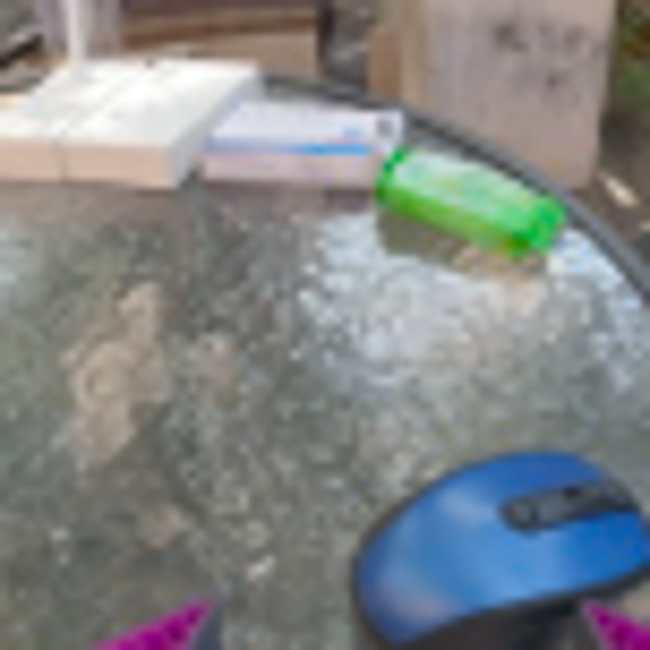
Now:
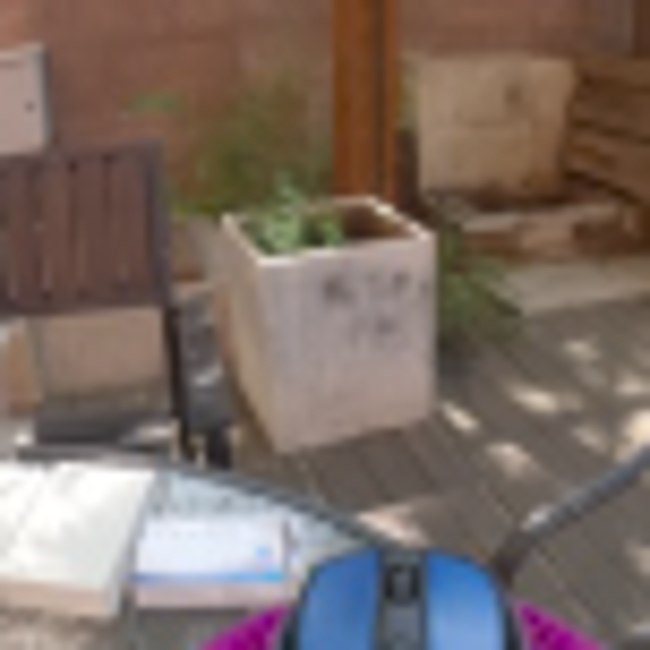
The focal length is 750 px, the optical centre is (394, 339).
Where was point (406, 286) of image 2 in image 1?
[580, 43]
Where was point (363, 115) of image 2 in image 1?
out of view
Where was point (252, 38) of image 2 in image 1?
out of view
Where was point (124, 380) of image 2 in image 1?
hidden
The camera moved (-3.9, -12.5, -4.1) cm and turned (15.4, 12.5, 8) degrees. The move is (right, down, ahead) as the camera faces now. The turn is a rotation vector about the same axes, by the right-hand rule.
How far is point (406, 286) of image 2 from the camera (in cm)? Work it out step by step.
In image 1: (580, 43)
Lens distortion: too large to triangulate
Estimated depth ≈ 177.9 cm
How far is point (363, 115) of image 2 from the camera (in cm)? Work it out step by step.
In image 1: out of view, so can't triangulate
Estimated depth ≈ 212.8 cm
